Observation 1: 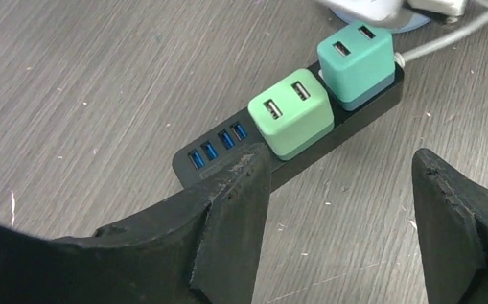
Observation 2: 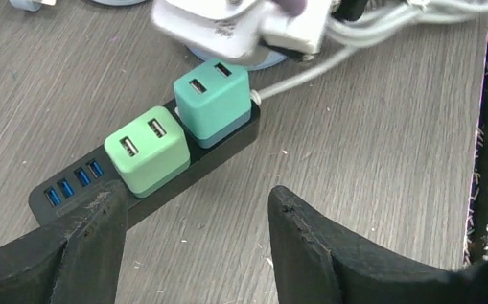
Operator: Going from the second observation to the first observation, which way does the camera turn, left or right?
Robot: left
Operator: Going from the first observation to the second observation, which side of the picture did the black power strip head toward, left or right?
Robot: left
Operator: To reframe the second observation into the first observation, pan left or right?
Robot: left
